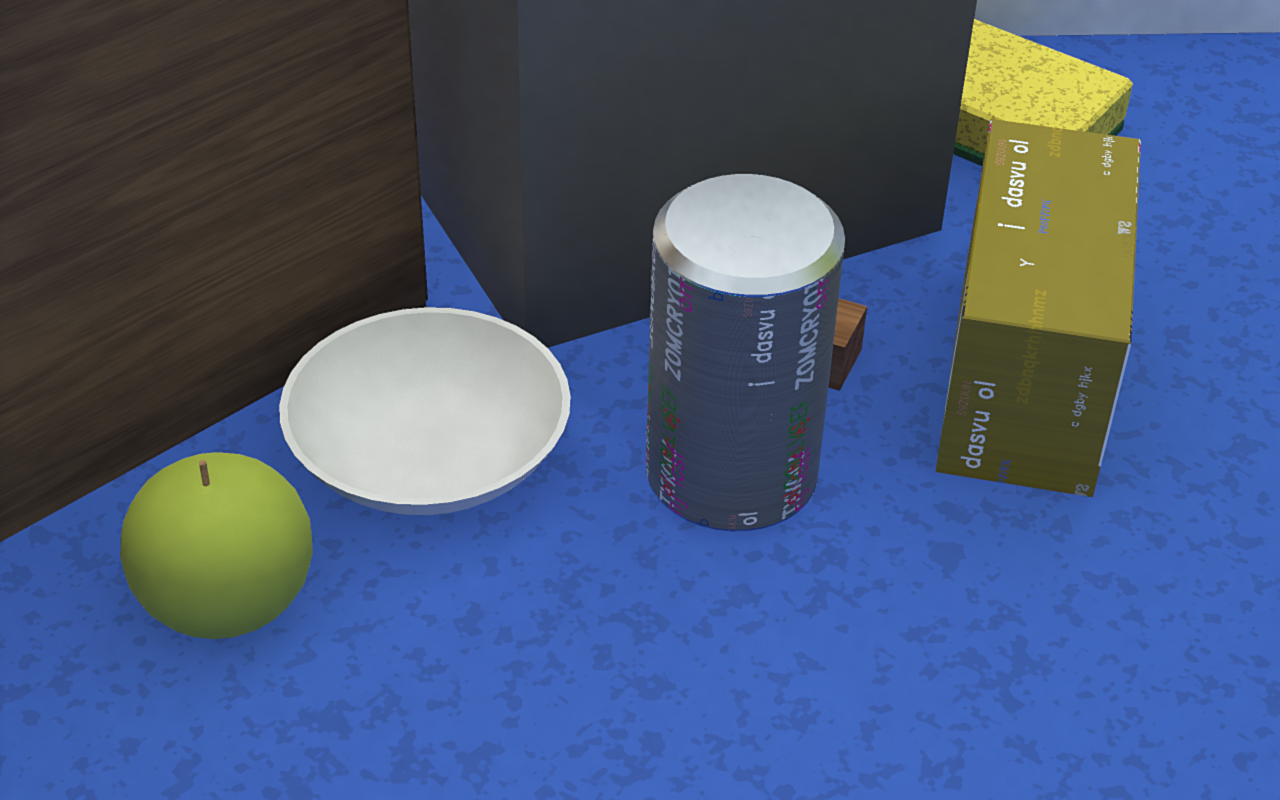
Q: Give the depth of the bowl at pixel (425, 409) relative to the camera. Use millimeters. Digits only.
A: 787
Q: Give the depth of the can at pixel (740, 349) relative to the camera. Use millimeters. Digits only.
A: 682
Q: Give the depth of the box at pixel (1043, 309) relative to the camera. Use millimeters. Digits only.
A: 722
